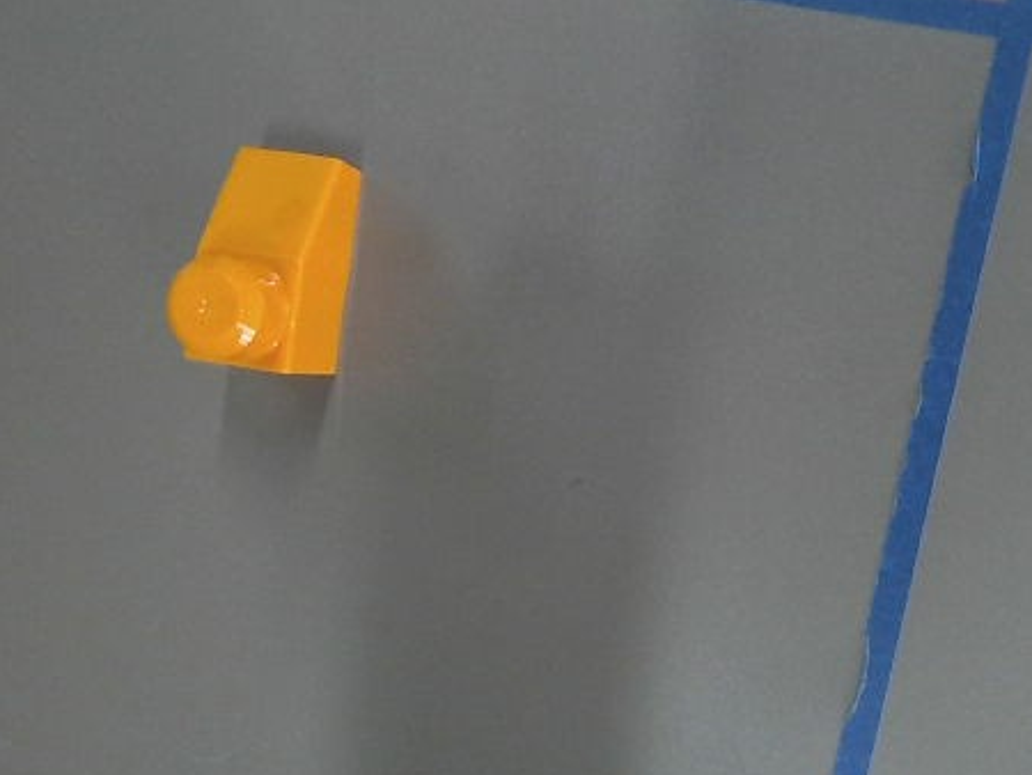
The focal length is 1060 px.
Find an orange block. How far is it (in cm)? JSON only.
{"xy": [255, 301], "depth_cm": 27.8}
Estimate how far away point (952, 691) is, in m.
0.31
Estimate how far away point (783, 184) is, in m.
0.31
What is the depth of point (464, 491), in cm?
32.5
